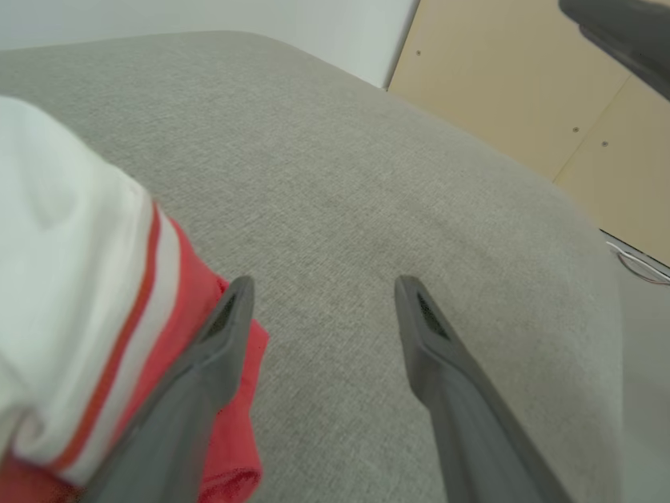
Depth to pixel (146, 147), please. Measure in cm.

22.0cm

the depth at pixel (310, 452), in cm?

12.5cm

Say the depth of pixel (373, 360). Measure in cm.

16.2cm

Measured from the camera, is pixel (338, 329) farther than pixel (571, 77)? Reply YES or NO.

NO

